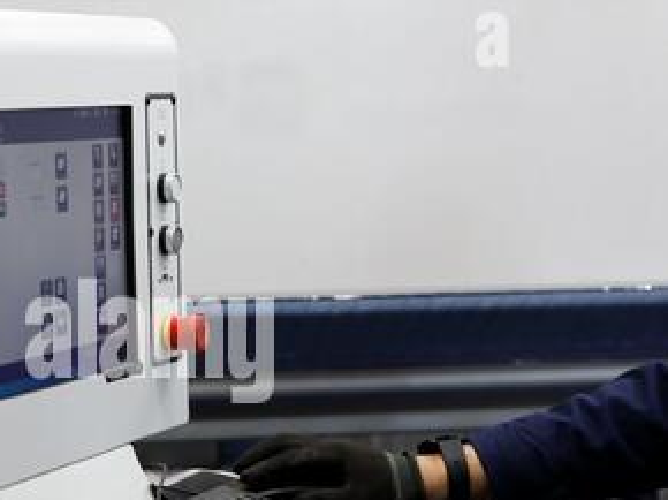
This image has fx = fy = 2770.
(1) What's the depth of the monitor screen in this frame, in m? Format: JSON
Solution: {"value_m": 2.67}
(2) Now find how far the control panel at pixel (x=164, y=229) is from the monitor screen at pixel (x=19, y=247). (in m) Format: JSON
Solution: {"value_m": 0.27}
